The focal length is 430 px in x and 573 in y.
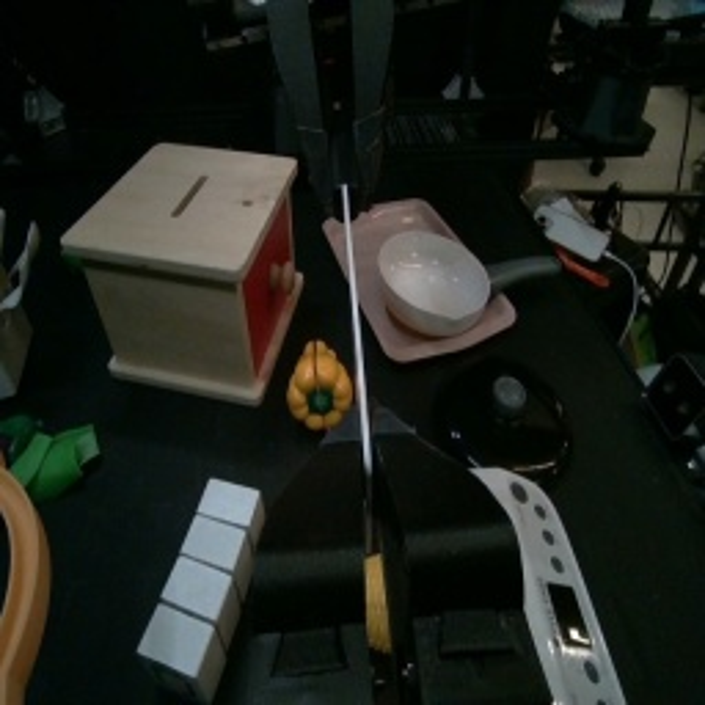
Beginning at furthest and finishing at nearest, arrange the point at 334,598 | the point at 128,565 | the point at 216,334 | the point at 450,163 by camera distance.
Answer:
the point at 450,163
the point at 216,334
the point at 128,565
the point at 334,598

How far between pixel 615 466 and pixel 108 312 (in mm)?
415

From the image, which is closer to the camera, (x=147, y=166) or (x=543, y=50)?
(x=147, y=166)

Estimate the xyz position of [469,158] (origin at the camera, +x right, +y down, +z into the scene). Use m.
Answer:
(0.187, -0.240, 0.693)

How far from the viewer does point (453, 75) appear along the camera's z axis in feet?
2.65

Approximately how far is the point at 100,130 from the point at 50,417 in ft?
1.54

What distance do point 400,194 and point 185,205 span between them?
339 millimetres

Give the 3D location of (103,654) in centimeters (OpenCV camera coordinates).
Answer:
(-14.7, 13.2, 25.2)

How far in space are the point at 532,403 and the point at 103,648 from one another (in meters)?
0.33

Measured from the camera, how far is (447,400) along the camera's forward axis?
1.181ft

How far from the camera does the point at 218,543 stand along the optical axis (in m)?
0.25

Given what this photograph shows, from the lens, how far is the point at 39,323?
0.42 meters

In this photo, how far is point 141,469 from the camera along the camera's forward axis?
1.074 feet

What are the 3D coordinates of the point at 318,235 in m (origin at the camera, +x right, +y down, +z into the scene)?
(-0.043, -0.112, 0.534)

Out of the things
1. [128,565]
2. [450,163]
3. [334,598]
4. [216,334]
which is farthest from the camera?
[450,163]

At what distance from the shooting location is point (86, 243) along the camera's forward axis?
1.012 ft

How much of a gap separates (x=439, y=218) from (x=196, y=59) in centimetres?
44.8

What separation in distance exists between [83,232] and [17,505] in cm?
19.6

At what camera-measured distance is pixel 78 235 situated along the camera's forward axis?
31.4cm

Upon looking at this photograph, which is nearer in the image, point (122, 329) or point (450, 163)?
point (122, 329)

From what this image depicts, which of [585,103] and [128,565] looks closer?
[128,565]

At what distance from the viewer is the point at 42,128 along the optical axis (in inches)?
25.35

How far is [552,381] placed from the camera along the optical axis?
0.39m
